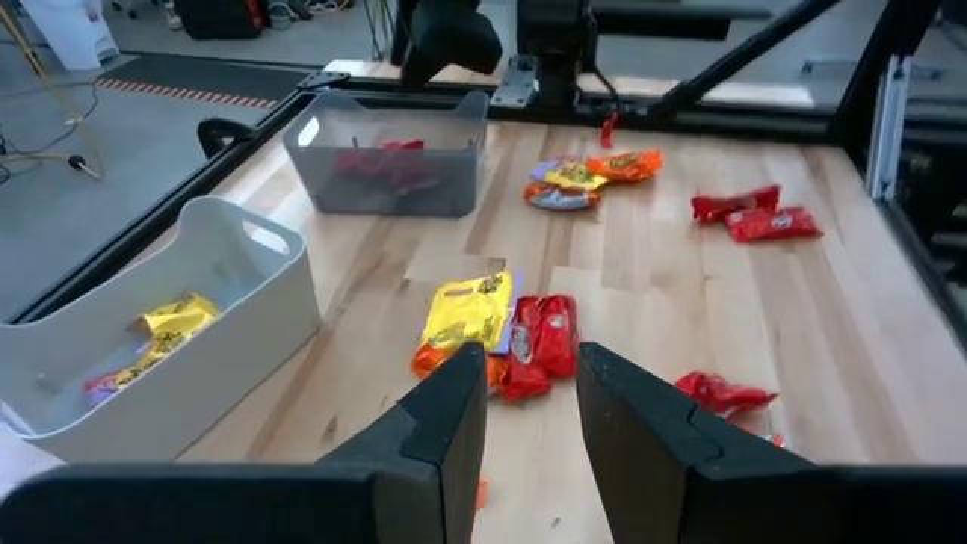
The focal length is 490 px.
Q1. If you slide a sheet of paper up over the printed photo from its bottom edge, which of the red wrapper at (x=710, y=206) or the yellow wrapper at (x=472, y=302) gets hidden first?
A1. the yellow wrapper

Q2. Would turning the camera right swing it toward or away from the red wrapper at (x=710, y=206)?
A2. toward

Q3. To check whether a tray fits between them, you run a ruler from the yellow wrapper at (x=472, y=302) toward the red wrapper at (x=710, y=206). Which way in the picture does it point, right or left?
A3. right

